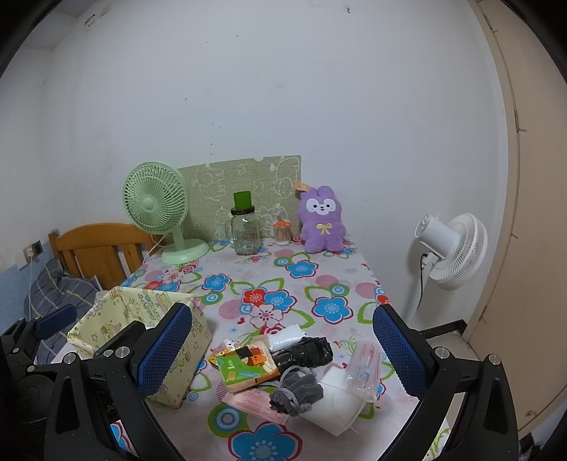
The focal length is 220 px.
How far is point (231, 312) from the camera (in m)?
0.42
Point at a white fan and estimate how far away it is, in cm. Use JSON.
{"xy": [452, 248], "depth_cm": 57.7}
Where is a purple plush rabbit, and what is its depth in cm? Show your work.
Location: (321, 221)
Endpoints: (301, 223), (341, 217)
Span in pixels = sqrt((341 - 301)^2 + (223 - 217)^2) = 40 px
Physical span ≈ 12.5 cm
Depth = focal length * physical span / span in pixels = 220 * 12.5 / 40 = 68.8 cm
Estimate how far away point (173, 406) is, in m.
0.21
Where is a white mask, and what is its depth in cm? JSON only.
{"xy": [333, 404], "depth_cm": 20.3}
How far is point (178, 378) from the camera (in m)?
0.23
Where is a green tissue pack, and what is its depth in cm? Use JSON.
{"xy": [245, 367], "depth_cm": 24.4}
